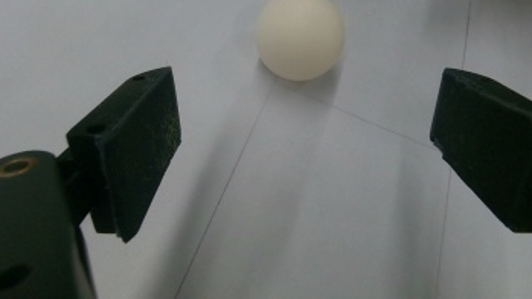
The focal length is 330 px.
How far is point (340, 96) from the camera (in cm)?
16.2
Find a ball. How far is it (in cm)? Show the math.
Position in the image: (302, 28)
Edge pixels: (256, 35), (343, 35)
Apparent size = 343 - 256 = 87 px
Physical size: about 3.7 cm
Depth = focal length * physical size / apparent size = 330 * 3.7 / 87 = 14.0 cm
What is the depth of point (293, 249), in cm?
12.6
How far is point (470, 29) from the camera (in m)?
0.201
